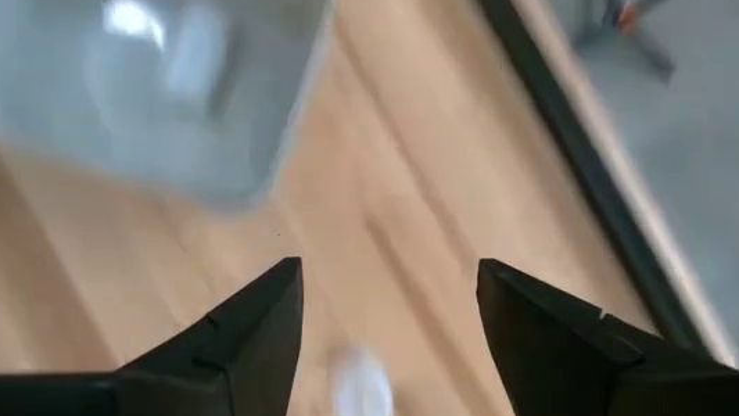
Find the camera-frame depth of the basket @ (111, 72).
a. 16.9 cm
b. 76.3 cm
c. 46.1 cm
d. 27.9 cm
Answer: d
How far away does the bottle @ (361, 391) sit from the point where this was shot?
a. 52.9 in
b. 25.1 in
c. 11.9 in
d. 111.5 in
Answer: c
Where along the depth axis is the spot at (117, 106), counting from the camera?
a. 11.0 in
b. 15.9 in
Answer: a
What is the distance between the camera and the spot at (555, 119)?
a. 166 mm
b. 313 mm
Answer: b
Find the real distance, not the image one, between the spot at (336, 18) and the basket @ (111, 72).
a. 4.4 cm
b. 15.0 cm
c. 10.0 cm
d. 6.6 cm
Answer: b
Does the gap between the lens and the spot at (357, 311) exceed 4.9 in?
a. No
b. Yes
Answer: b
